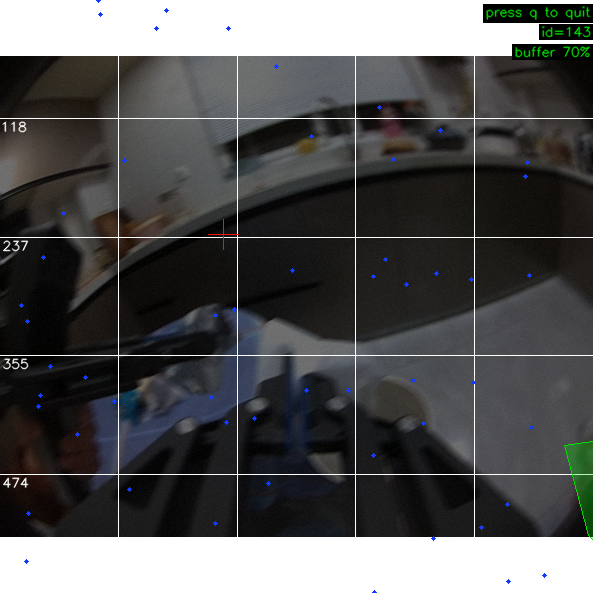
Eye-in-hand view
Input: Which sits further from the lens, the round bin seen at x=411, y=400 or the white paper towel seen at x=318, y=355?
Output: round bin
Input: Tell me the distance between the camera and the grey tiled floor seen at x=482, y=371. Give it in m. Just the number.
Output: 0.671
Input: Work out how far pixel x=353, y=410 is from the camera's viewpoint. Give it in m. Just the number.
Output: 0.076
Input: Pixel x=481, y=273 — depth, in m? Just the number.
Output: 0.830
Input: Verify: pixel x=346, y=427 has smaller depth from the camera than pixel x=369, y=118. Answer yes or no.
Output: Yes
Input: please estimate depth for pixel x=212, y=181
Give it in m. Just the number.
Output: 1.209
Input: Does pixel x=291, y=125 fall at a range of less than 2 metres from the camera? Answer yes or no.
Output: Yes
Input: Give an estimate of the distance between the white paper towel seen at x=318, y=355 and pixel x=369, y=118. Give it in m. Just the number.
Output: 1.584
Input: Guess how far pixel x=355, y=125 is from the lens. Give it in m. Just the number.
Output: 1.069
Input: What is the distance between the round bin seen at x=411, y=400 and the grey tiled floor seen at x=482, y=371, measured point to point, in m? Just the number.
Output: 0.681
